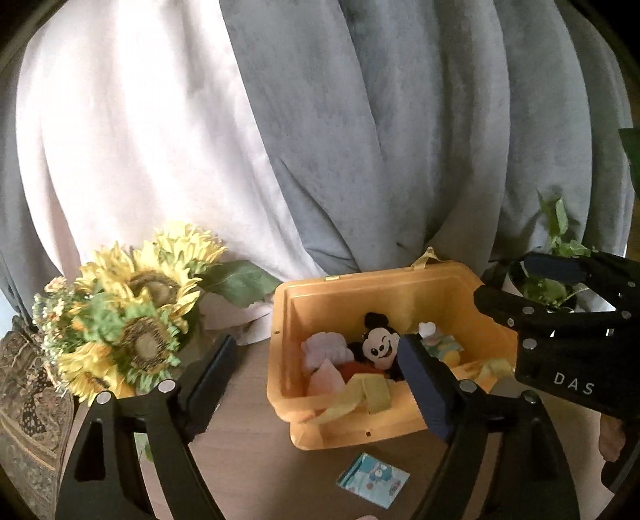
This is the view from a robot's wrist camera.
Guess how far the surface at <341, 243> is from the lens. About 39.9 cm
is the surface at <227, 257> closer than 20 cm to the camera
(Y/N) N
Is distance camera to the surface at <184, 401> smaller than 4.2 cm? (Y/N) N
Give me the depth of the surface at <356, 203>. About 29.2 cm
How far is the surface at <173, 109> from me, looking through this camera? About 19.9 cm
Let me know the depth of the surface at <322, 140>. About 24.6 cm
